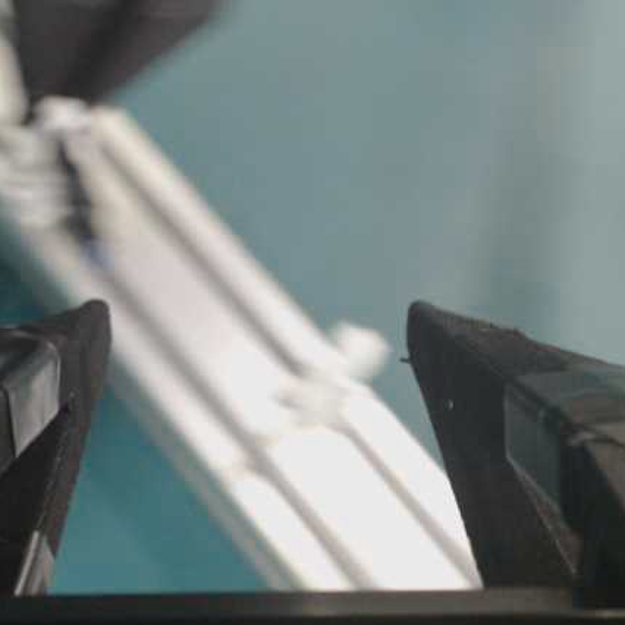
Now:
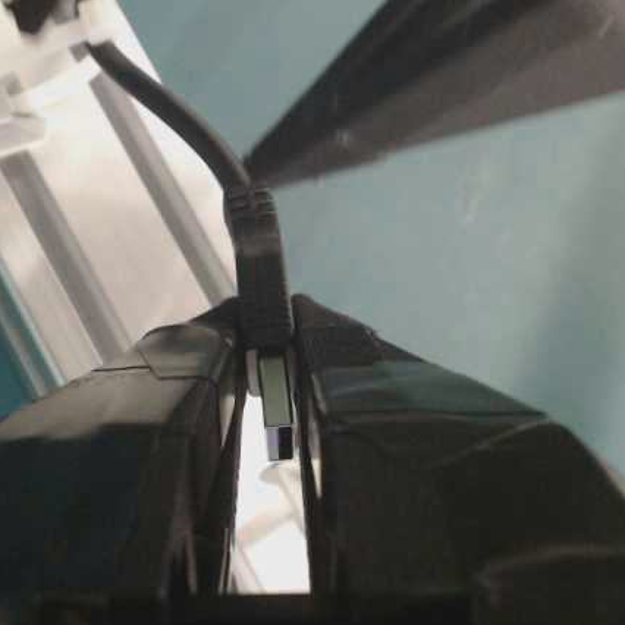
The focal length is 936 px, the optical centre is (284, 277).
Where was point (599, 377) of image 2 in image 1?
[563, 331]
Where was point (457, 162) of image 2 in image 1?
[423, 188]
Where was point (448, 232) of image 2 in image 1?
[423, 240]
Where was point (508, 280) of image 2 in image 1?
[477, 269]
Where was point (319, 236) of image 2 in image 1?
[322, 257]
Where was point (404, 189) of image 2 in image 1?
[384, 214]
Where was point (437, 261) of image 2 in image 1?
[418, 262]
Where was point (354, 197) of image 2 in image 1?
[345, 225]
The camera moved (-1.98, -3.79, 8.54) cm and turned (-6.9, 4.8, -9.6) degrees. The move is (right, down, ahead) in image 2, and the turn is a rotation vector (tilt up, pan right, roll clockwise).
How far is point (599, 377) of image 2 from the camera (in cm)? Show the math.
In image 1: (563, 331)
Lens distortion: small
Without the rotation = (563, 331) rotated by (6.9, -4.8, 9.6) degrees = (476, 257)
Shift in x = 476 - 599 = -123 px
Pixels from centre = 476 - 284 = 192 px
Depth = (focal length · move right - pixels from centre · move ahead) / shift = (936 · (-1.98) - 192 · 8.54) / (-123) = (-1853.28 - 1639.68) / (-123) = -3492.96 / (-123) = 28.4 cm
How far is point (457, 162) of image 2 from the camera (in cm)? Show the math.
In image 1: (423, 188)
Lens distortion: small
Without the rotation = (423, 188) rotated by (6.9, -4.8, 9.6) degrees = (368, 93)
Shift in x = 368 - 457 = -89 px
Pixels from centre = 368 - 284 = 84 px
Depth = (focal length · move right - pixels from centre · move ahead) / shift = (936 · (-1.98) - 84 · 8.54) / (-89) = (-1853.28 - 717.36) / (-89) = -2570.64 / (-89) = 28.9 cm
